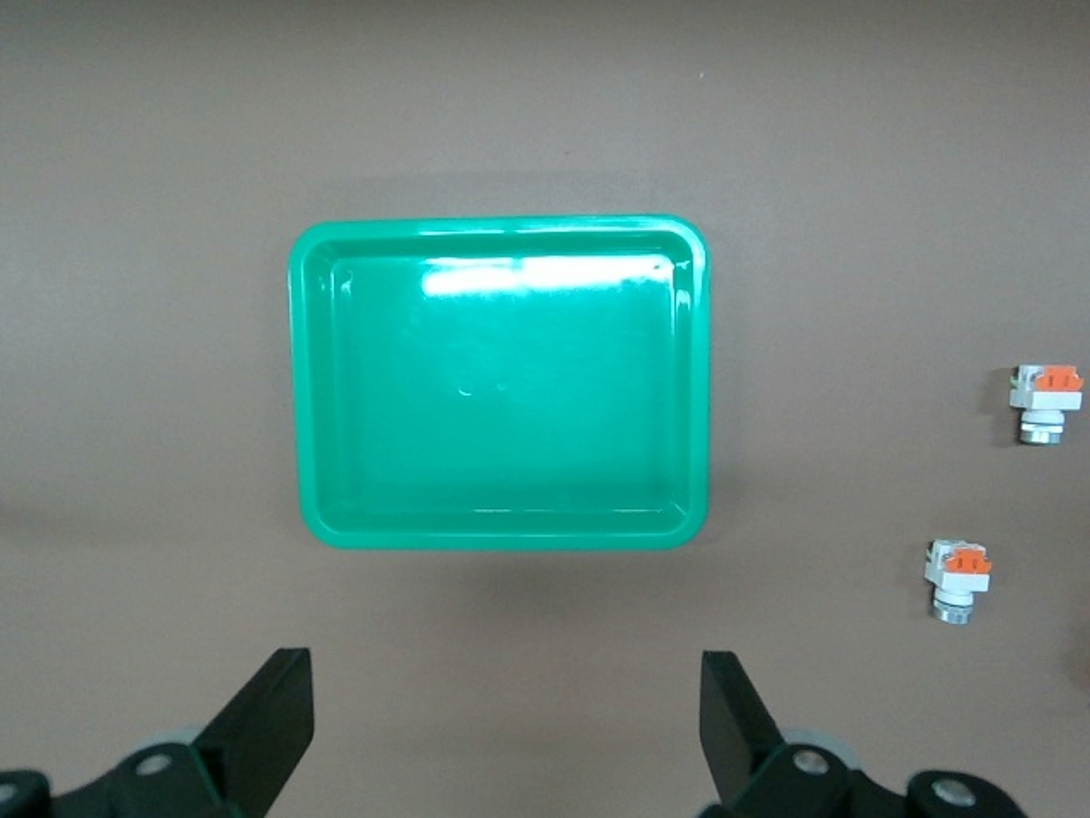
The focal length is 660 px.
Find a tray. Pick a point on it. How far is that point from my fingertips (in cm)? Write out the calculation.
Where the fingertips would meet: at (508, 666), depth ≈ 16.4 cm
Tray: at (501, 374), depth ≈ 55.0 cm
Ahead = object depth − fingertip depth = 55.0 − 16.4 = 38.6 cm
Right of the fingertips ≈ -3.0 cm
Down from the fingertips ≈ -9.7 cm
Total distance = √(ahead² + right² + down²) = √(38.6² + (-3.0)² + (-9.7)²) = 39.9 cm
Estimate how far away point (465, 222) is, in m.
0.515
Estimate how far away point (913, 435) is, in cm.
54.0
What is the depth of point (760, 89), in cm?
51.6
